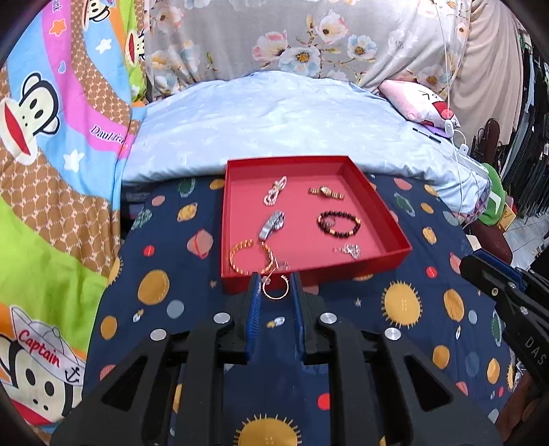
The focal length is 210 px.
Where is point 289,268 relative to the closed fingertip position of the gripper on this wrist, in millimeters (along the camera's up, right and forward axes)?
(-25, 20, 143)

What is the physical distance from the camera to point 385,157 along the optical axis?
44.0 centimetres

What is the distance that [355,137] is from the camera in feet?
1.66

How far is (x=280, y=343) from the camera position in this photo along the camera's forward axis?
0.675 ft

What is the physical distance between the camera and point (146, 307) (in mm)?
222

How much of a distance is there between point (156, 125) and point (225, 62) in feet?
1.95

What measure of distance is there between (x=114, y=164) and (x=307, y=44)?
1.00 metres

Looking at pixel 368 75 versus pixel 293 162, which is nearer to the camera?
pixel 293 162

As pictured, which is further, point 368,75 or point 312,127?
point 368,75

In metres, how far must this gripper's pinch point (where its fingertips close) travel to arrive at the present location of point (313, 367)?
0.14

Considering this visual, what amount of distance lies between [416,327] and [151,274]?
37.0cm

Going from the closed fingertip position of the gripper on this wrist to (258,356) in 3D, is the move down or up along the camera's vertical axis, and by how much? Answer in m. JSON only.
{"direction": "down", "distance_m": 0.109}

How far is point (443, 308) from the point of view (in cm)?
21.8

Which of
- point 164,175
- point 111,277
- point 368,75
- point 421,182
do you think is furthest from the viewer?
point 368,75

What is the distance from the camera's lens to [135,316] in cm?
21.0

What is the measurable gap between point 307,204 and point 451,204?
46.4 cm

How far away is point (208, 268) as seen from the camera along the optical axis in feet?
0.89

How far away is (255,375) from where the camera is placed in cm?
17.9

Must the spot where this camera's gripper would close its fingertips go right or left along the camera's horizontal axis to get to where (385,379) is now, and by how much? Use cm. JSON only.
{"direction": "right", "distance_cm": 3.6}

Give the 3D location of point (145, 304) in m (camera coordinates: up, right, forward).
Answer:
(-0.107, -0.169, 0.225)

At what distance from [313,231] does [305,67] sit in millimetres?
1004

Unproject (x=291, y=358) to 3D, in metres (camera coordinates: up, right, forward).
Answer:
(-0.146, 0.019, 0.194)

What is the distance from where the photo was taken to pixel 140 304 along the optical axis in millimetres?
223

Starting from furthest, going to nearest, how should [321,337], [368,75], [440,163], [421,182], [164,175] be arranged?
[368,75] → [440,163] → [421,182] → [164,175] → [321,337]

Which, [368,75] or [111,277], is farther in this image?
[368,75]

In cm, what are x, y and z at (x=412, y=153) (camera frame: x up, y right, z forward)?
(19.7, 39.0, 48.3)

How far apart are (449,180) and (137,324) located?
0.77 metres
